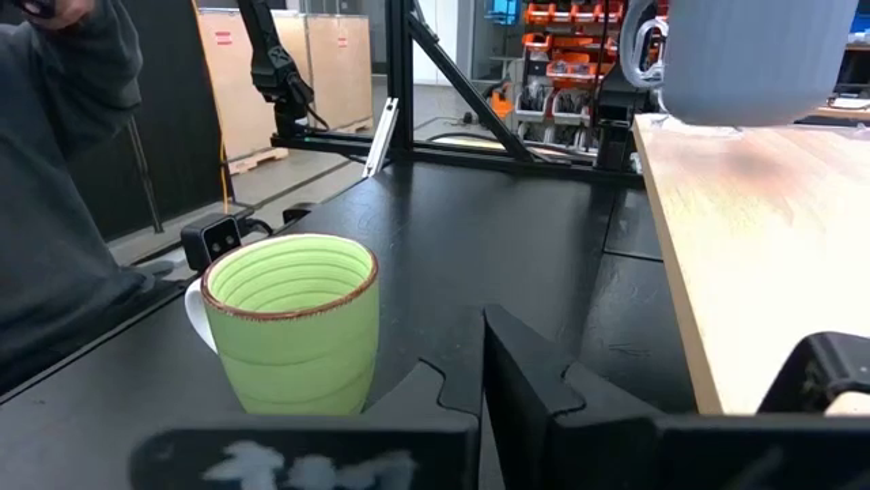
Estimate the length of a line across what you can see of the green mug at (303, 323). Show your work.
Actual size ≈ 8.6 cm
Edges: (210, 323), (378, 323)
Size in the image = 378 - 210 = 168 px
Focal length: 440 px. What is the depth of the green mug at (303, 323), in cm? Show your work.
Distance from the camera = focal length * actual size / size in the image = 440 * 8.6 / 168 = 22.5 cm
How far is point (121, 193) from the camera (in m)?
2.23
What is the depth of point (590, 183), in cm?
72.5
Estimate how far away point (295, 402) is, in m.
0.23
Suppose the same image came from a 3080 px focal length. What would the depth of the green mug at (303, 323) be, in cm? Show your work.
Distance from the camera = focal length * actual size / size in the image = 3080 * 8.6 / 168 = 157.7 cm
